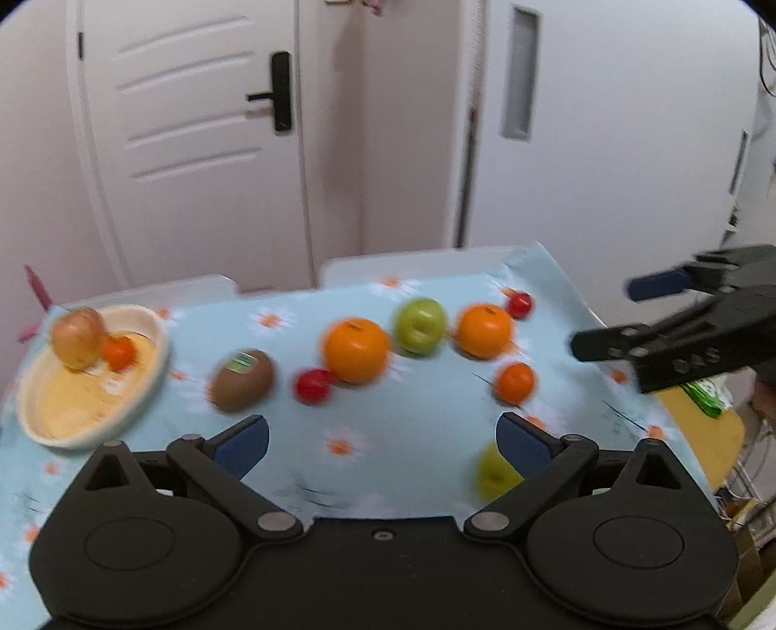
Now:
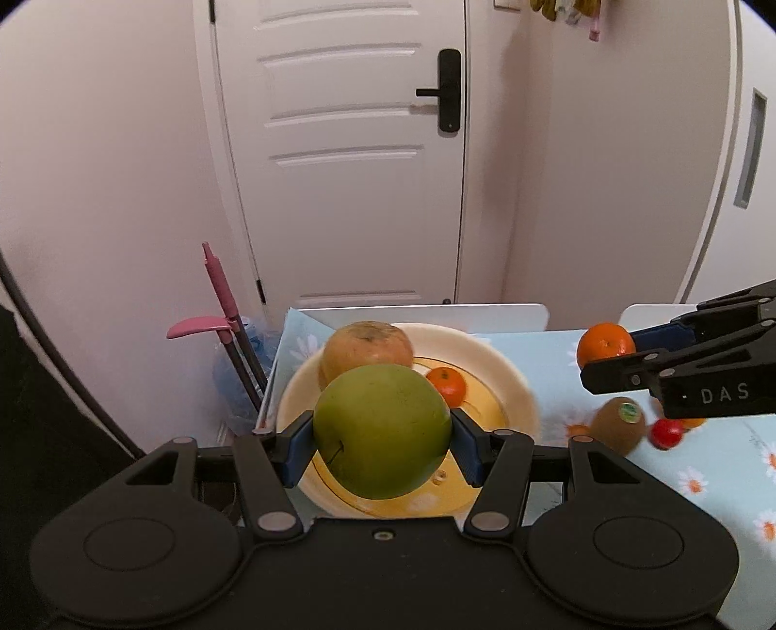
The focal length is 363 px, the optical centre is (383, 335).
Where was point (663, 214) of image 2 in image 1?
[429, 168]
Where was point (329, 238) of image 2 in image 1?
[188, 244]
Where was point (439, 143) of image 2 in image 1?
[275, 142]
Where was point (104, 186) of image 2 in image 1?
out of view
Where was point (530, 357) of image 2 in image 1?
[212, 324]
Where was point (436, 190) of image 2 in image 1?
[278, 187]
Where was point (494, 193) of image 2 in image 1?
[336, 182]
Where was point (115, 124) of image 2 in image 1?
out of view
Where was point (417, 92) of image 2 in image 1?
[249, 98]
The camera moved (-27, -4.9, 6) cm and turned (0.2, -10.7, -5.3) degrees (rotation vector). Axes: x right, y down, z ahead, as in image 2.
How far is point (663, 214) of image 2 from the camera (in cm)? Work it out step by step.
Same point in image 1: (429, 168)
Lens distortion: too large to triangulate
Depth by eye ≈ 44.1 cm
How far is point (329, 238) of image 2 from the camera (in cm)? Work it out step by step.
Same point in image 1: (188, 244)
Lens distortion: too large to triangulate
Depth by eye ≈ 124.2 cm
